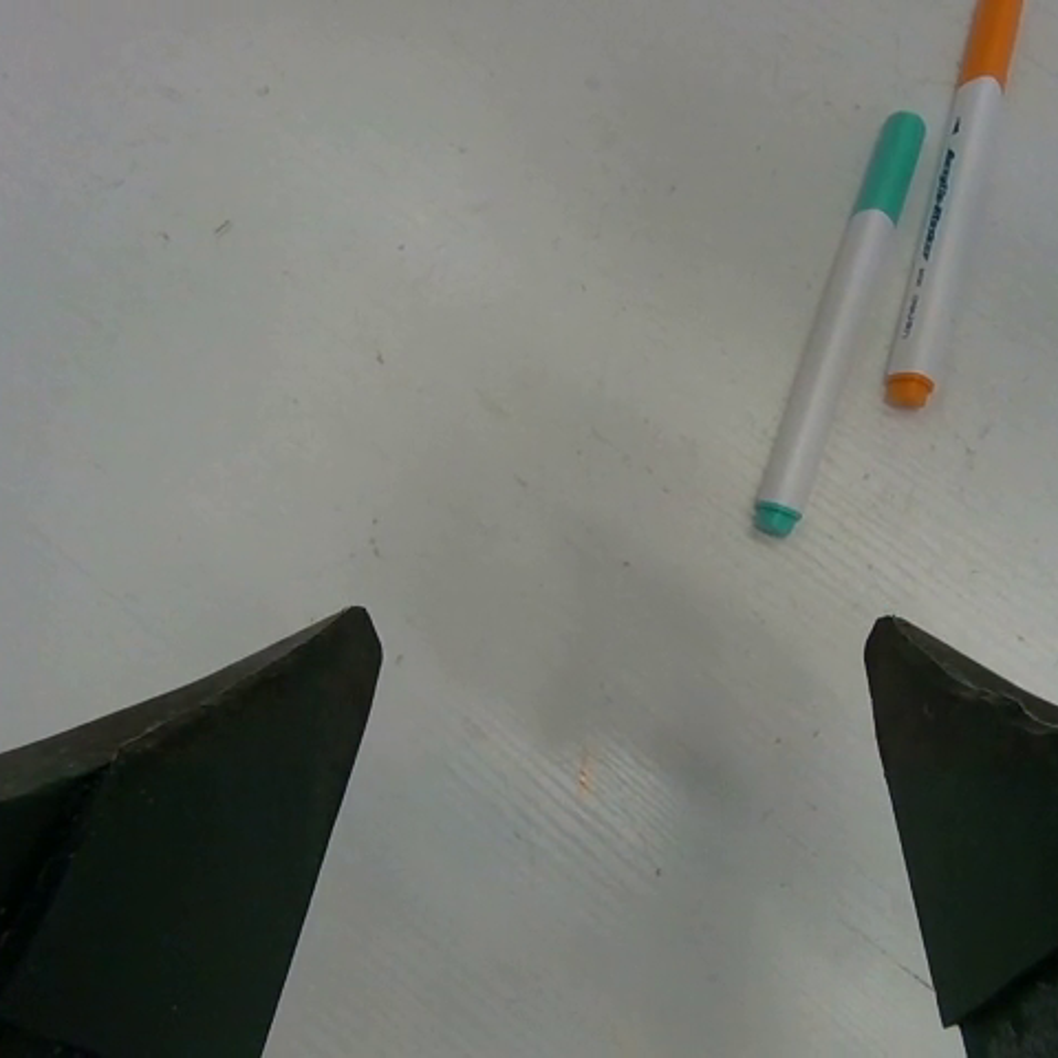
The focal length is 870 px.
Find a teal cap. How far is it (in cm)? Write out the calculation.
Pixel: (902, 137)
Endpoints: (877, 210), (909, 114)
Size in the image = √((909 − 877)² + (210 − 114)²) = 101 px
Real size ≈ 2.9 cm
Depth = focal length × real size / size in the image = 870 × 2.9 / 101 = 25.0 cm
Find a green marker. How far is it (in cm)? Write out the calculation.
Pixel: (854, 285)
Endpoints: (770, 535), (911, 112)
Size in the image = √((911 − 770)² + (535 − 112)²) = 446 px
Real size ≈ 12.5 cm
Depth = focal length × real size / size in the image = 870 × 12.5 / 446 = 24.4 cm
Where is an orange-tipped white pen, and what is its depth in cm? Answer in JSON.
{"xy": [922, 336], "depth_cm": 23.2}
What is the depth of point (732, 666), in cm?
24.2
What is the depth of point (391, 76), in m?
0.263
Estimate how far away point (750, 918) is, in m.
0.237
